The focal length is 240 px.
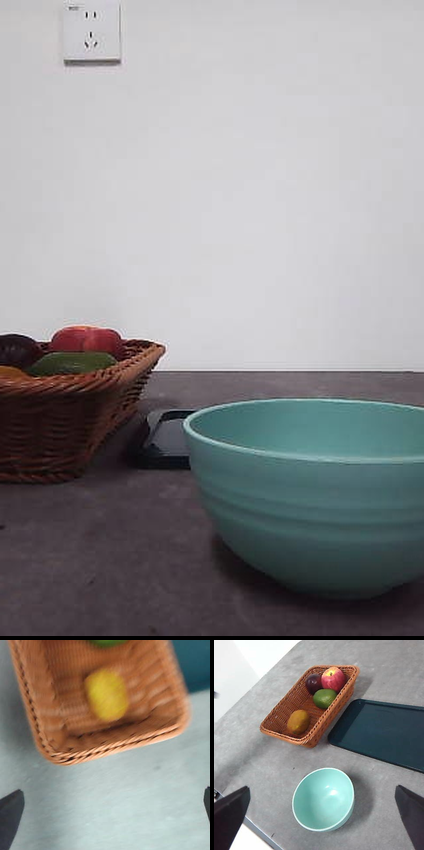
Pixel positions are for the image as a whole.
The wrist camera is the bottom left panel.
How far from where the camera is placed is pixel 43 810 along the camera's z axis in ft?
1.09

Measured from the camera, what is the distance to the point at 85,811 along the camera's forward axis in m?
0.34

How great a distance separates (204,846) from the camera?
0.35 m

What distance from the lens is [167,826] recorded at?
1.154 ft

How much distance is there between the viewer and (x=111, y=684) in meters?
0.31

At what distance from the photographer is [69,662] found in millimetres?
354

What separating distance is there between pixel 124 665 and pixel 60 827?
0.814 feet

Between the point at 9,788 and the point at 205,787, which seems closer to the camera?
the point at 9,788

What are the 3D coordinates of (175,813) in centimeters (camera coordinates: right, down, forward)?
(10.2, 9.9, 35.5)

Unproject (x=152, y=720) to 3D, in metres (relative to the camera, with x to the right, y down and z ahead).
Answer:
(0.067, -0.034, 0.340)

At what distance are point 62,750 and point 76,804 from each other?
8.9cm

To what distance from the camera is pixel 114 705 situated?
1.004 feet

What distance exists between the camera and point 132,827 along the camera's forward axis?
345 mm

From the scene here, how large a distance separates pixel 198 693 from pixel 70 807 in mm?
264

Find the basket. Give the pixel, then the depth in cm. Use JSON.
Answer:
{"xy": [66, 693], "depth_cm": 34.8}

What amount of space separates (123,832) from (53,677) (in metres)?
0.24

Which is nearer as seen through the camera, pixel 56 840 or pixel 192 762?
pixel 56 840
